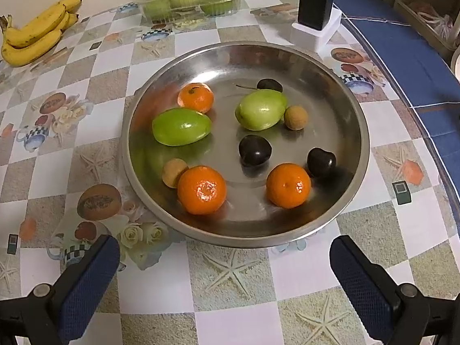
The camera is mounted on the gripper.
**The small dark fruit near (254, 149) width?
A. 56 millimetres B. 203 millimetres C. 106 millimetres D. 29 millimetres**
D

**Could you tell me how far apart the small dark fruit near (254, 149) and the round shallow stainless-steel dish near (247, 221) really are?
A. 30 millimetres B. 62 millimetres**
B

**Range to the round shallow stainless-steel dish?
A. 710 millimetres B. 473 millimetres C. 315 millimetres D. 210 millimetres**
D

